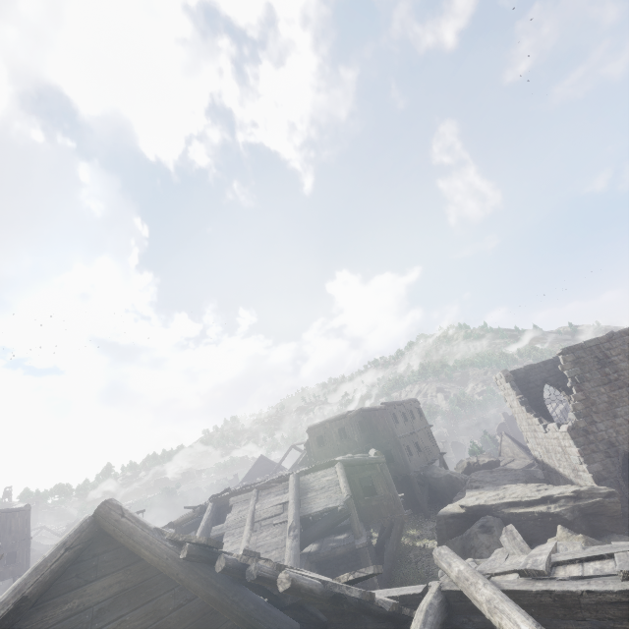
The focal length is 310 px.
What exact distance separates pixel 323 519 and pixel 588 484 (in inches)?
559

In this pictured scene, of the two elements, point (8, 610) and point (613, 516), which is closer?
point (8, 610)

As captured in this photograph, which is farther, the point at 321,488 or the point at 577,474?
the point at 577,474

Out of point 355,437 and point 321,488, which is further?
point 355,437

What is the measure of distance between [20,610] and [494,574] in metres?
8.04

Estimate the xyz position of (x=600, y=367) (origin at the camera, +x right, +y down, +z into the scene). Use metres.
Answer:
(15.94, 2.94, 17.56)

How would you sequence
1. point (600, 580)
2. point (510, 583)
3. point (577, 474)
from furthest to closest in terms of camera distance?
1. point (577, 474)
2. point (510, 583)
3. point (600, 580)

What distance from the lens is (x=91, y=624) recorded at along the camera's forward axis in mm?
5316

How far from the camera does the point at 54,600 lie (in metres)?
5.12

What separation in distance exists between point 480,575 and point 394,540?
11746 millimetres

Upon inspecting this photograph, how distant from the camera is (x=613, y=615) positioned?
188 inches

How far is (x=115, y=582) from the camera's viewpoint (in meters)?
5.79

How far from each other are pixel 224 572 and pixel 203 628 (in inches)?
117

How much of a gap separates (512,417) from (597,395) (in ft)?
211

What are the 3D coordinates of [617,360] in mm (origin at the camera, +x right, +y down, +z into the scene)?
(16871, 2543, 17500)

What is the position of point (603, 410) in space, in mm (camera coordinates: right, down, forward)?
(15487, 5127, 16828)

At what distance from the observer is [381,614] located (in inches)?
219

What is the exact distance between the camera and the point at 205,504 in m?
16.8

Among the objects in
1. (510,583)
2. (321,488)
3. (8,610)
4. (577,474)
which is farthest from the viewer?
(577,474)

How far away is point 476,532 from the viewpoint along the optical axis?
48.7 feet

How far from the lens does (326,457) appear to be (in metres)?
26.6

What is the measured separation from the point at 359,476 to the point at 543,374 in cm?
1631

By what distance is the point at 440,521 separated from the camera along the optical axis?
1717 centimetres
